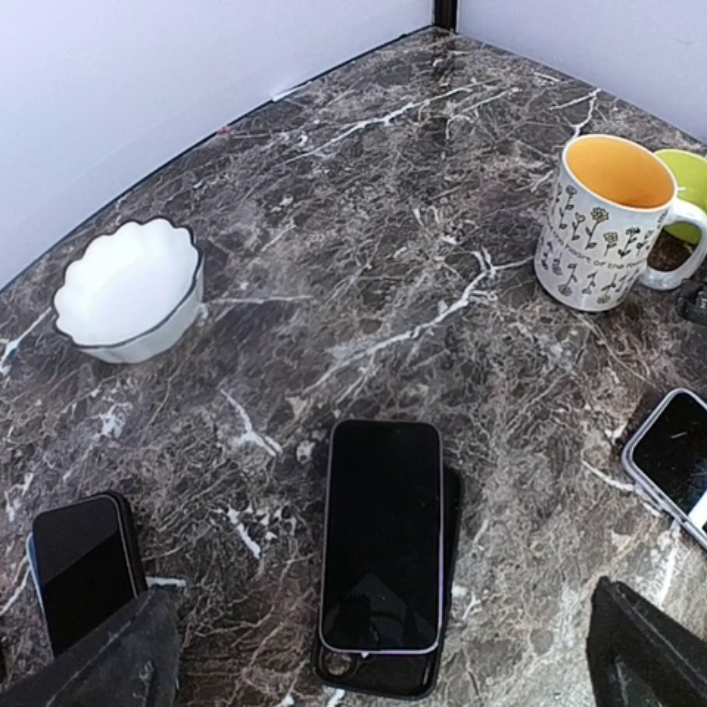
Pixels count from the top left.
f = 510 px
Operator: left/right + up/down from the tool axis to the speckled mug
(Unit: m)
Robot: Right 0.146 meters, up 0.050 meters
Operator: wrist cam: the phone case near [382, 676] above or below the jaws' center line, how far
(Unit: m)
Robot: Down 0.191 meters
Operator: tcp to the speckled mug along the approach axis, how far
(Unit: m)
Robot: 0.249 meters
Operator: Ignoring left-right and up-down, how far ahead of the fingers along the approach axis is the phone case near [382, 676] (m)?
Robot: 0.096 meters
